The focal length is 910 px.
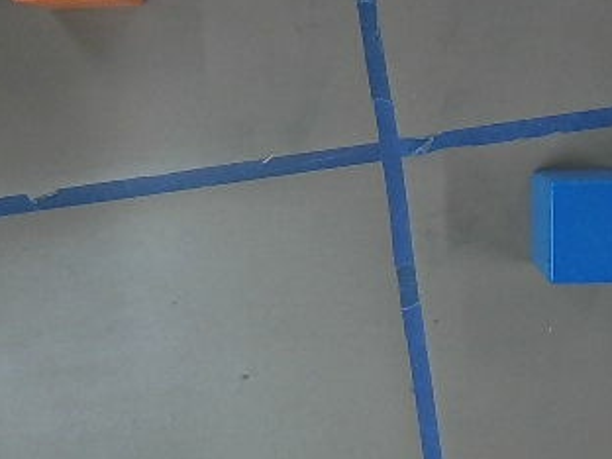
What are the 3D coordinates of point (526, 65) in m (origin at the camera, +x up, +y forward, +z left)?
(0.083, 0.455, -0.112)

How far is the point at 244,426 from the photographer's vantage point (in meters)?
0.497

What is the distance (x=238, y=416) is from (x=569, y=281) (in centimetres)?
19.1

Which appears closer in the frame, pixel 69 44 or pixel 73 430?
pixel 69 44

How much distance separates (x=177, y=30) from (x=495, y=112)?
167 millimetres

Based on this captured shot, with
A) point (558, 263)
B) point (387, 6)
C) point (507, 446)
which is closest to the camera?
point (558, 263)

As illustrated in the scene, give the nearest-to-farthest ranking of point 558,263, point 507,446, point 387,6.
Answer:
point 558,263
point 387,6
point 507,446

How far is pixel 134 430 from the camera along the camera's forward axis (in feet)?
1.644

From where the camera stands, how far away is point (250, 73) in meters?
0.466

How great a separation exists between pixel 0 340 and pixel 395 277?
21.1 cm

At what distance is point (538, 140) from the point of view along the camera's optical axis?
1.513 feet

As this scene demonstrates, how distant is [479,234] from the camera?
1.545 ft

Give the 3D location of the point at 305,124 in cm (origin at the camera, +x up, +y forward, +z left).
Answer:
(5.4, 46.8, 0.0)

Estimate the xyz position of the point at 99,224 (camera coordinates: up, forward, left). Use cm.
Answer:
(0.3, 48.4, 10.7)

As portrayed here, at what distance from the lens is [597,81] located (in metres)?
0.454

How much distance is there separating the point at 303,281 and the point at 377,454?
10.3 cm

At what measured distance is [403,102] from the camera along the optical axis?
1.518 ft

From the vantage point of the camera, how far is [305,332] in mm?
486

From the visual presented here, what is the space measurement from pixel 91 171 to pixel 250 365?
0.131 meters

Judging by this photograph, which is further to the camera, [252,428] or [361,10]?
[252,428]

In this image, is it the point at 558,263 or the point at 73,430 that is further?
the point at 73,430

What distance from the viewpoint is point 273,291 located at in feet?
1.586

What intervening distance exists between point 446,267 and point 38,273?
8.41 inches
